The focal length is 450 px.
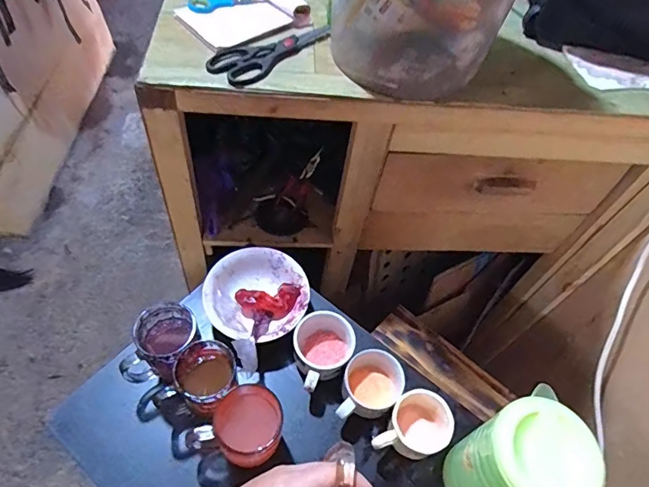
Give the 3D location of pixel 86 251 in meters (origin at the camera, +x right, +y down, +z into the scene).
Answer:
(-0.783, 0.026, 1.490)

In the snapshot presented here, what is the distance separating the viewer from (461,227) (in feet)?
2.778

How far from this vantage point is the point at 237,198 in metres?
0.825

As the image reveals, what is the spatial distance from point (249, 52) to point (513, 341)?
880 mm

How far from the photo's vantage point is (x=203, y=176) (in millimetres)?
815

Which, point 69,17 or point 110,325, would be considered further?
point 69,17

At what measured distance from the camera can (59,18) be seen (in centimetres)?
155.0

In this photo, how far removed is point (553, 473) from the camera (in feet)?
1.447

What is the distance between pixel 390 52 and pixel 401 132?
0.122m

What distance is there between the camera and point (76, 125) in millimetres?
1790

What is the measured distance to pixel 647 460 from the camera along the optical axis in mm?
728

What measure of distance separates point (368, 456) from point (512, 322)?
2.019ft

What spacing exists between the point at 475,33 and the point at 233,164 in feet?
1.538

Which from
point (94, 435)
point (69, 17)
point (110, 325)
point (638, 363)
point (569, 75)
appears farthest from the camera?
point (69, 17)

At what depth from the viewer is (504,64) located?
2.136 ft

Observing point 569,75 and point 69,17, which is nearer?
point 569,75

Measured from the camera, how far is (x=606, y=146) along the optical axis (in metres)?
0.679

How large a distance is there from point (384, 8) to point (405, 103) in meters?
0.130

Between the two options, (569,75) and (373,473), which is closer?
(373,473)

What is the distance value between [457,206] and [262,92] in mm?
392

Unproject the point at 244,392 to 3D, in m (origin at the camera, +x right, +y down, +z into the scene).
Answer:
(-0.098, 0.183, 0.559)

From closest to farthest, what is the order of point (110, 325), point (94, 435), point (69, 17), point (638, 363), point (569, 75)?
point (94, 435), point (569, 75), point (638, 363), point (110, 325), point (69, 17)

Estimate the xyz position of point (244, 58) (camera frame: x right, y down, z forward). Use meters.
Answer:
(-0.106, -0.245, 0.600)
